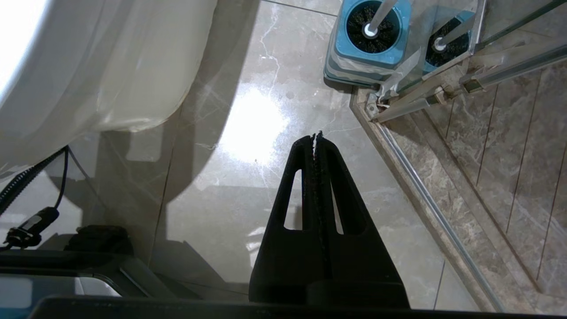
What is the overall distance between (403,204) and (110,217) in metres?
0.588

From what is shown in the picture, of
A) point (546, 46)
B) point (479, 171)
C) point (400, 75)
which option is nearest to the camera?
point (546, 46)

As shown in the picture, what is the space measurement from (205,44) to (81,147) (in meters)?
0.330

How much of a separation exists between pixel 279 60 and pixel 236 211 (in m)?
0.314

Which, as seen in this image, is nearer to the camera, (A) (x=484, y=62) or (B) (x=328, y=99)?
(A) (x=484, y=62)

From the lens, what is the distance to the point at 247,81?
0.572m

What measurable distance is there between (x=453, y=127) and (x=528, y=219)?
0.775 ft

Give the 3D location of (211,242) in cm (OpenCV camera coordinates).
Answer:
(-14.2, 16.9, 57.2)

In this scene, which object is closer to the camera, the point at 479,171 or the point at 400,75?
the point at 400,75

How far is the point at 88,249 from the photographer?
45.9 cm

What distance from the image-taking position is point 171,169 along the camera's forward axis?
57.7 cm

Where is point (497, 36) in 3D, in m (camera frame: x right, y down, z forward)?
(0.171, -0.096, 0.224)

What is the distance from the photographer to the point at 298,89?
0.572 meters

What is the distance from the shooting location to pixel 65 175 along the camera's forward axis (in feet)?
1.855

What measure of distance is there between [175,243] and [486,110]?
2.186ft

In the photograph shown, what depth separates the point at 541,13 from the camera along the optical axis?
0.619 ft

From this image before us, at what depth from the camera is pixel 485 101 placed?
1.807 feet

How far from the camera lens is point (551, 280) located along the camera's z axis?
548mm

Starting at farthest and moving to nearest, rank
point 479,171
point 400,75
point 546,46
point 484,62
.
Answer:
point 479,171, point 400,75, point 484,62, point 546,46

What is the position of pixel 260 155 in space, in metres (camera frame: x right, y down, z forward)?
(-0.045, -0.004, 0.572)

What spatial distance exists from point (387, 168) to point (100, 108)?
0.486 meters

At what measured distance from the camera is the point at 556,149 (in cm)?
55.1

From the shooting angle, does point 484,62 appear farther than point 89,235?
No
